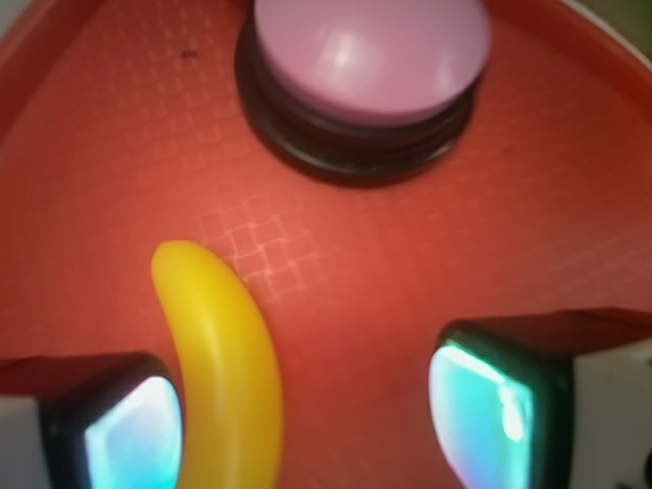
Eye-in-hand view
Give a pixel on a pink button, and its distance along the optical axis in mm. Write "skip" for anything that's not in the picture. (371, 54), 92 mm
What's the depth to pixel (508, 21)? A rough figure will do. 146 mm
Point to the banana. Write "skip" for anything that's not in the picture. (224, 360)
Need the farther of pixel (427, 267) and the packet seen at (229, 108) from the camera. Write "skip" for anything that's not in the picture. skip
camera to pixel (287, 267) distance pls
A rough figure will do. 113 mm
